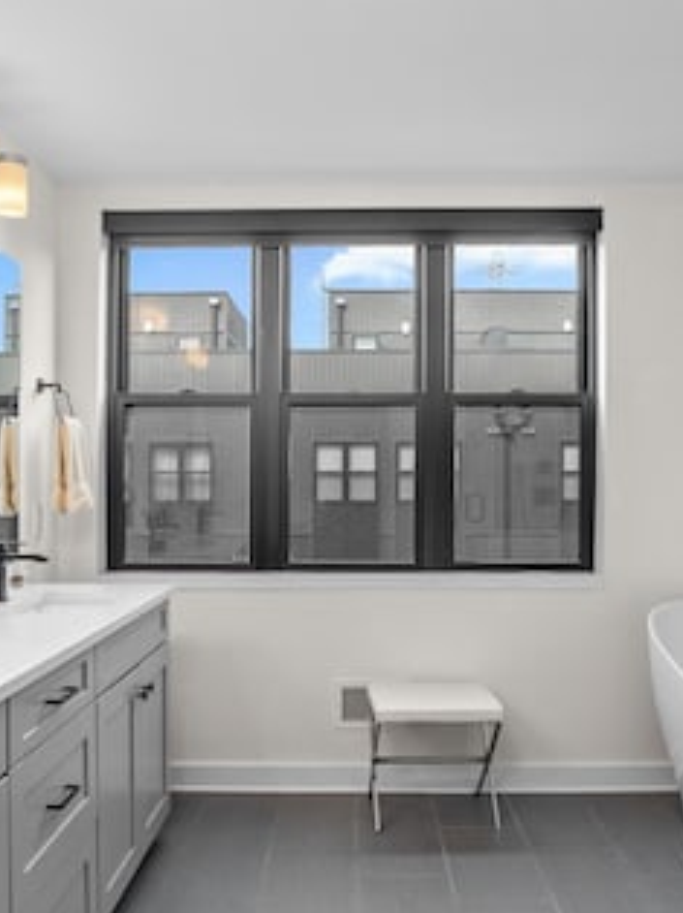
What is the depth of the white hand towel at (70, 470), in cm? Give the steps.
Edge pixels: (73, 415), (72, 513)
Actual size: about 36.5 cm
Size in the image = sqrt((73 - 72)^2 + (513 - 415)^2) = 98 px
Focal length: about 1070 px
Distance = focal length * actual size / size in the image = 1070 * 36.5 / 98 = 398.5 cm
